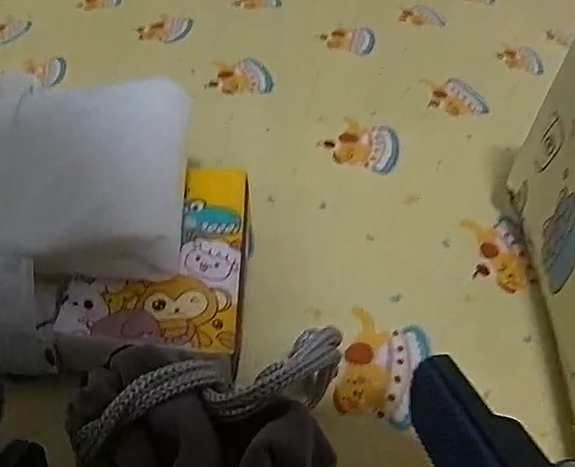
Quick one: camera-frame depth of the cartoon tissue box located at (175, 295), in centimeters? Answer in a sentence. Measured from the camera, the cartoon tissue box located at (175, 295) is 14.7 cm away.
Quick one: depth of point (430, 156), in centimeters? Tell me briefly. Measured from the camera, point (430, 156) is 24.2 cm away.
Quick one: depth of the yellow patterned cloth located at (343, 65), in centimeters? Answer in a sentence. Measured from the camera, the yellow patterned cloth located at (343, 65) is 30.0 cm away.
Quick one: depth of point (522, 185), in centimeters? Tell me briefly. Measured from the camera, point (522, 185) is 19.7 cm away.
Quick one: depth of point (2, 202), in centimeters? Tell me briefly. Measured from the camera, point (2, 202) is 14.5 cm away.
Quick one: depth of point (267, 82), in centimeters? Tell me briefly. Measured from the camera, point (267, 82) is 27.8 cm away.
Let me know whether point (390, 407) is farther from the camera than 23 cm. no
